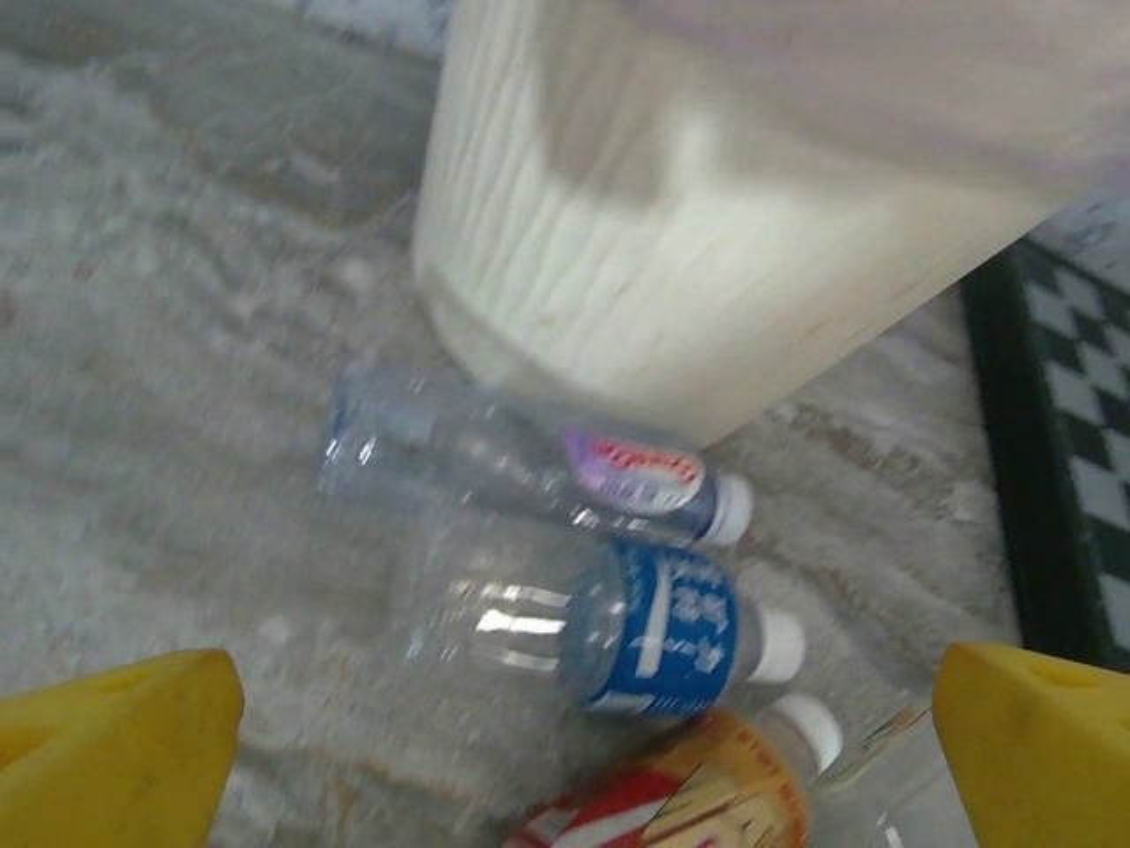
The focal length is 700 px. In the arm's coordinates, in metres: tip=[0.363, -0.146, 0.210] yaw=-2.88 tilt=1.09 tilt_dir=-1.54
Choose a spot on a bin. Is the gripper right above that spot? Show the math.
Bin: pixel (742, 212)
Spot straight below the gripper: (366, 805)
Offset right in the image ≈ 0.054 m
Offset up in the image ≈ 0.137 m
Image right, in the arm's axes = (cos(yaw), sin(yaw)) = (cos(-2.88), sin(-2.88)) = (-0.966, -0.259)
Image up, in the arm's axes = (-sin(yaw), cos(yaw)) = (0.259, -0.966)
Move = offset right × image right + offset up × image up = 0.054 × (-0.966, -0.259) + 0.137 × (0.259, -0.966) = (-0.017, -0.146) m
Target = tip + move = (0.363, -0.146) + (-0.017, -0.146) = (0.346, -0.292) m
Distance to move = √((-0.017)² + (-0.146)²) = 0.147 m
Lined up (within 0.02 m)? 0.147 ≥ 0.02, so no
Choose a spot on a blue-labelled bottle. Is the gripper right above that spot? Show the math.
Blue-labelled bottle: pixel (611, 636)
Spot straight below the gripper: (366, 805)
Offset right in the image ≈ 0.064 m
Offset up in the image ≈ 0.049 m
Image right, in the arm's axes = (cos(yaw), sin(yaw)) = (cos(-2.88), sin(-2.88)) = (-0.966, -0.259)
Image up, in the arm's axes = (-sin(yaw), cos(yaw)) = (0.259, -0.966)
Move = offset right × image right + offset up × image up = 0.064 × (-0.966, -0.259) + 0.049 × (0.259, -0.966) = (-0.049, -0.064) m
Target = tip + move = (0.363, -0.146) + (-0.049, -0.064) = (0.314, -0.210) m
Distance to move = √((-0.049)² + (-0.064)²) = 0.081 m
Lined up (within 0.02 m)? 0.081 ≥ 0.02, so no
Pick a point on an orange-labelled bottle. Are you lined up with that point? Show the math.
Orange-labelled bottle: pixel (691, 813)
Spot straight below the gripper: (366, 805)
Offset right in the image ≈ 0.092 m
Offset up in the image ≈ -0.003 m
Image right, in the arm's axes = (cos(yaw), sin(yaw)) = (cos(-2.88), sin(-2.88)) = (-0.966, -0.259)
Image up, in the arm's axes = (-sin(yaw), cos(yaw)) = (0.259, -0.966)
Move = offset right × image right + offset up × image up = 0.092 × (-0.966, -0.259) + (-0.003) × (0.259, -0.966) = (-0.090, -0.021) m
Target = tip + move = (0.363, -0.146) + (-0.090, -0.021) = (0.273, -0.167) m
Distance to move = √((-0.090)² + (-0.021)²) = 0.092 m
Lined up (within 0.02 m)? 0.092 ≥ 0.02, so no
